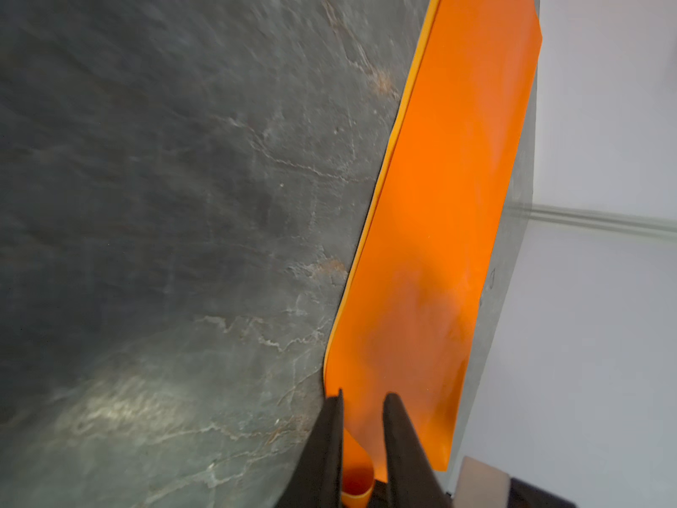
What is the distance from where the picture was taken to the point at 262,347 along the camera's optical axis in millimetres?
133

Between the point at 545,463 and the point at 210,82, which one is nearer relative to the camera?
the point at 210,82

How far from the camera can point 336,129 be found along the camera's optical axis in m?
0.14

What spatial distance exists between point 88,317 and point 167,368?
3.0 cm

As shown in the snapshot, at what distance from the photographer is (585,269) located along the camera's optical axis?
67.8 cm

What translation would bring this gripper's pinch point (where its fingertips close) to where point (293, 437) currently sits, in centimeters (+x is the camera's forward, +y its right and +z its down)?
(6.9, -3.0, 4.7)

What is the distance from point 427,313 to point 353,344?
0.10 m

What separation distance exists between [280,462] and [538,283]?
0.79m

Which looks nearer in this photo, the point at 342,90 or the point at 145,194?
the point at 145,194

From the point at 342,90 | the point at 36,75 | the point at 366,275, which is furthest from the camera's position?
the point at 366,275

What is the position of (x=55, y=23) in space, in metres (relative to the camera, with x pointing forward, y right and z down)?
(0.068, -0.064, -0.049)

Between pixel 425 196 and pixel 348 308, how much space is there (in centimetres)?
10.1

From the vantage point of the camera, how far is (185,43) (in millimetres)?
86

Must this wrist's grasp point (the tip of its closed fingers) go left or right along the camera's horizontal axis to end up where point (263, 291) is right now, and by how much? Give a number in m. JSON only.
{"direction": "left", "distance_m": 0.037}

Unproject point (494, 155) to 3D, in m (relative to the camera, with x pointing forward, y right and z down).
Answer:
(0.287, 0.163, -0.096)

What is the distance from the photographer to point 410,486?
61 mm

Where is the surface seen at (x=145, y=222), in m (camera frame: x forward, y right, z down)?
(0.089, -0.057, -0.009)

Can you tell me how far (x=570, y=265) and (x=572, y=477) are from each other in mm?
444

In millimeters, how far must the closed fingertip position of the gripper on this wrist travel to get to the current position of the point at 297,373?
66

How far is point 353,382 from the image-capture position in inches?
7.63

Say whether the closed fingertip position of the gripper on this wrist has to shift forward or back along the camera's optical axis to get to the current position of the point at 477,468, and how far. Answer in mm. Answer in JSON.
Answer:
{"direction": "forward", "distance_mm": 31}

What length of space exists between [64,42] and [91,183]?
30 millimetres

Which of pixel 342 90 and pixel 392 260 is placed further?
pixel 392 260

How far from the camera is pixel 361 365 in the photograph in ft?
0.65

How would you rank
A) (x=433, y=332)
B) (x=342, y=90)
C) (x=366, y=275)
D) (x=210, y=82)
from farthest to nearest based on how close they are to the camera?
(x=433, y=332), (x=366, y=275), (x=342, y=90), (x=210, y=82)

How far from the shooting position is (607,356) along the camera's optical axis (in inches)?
23.95

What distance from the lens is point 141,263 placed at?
0.09 metres
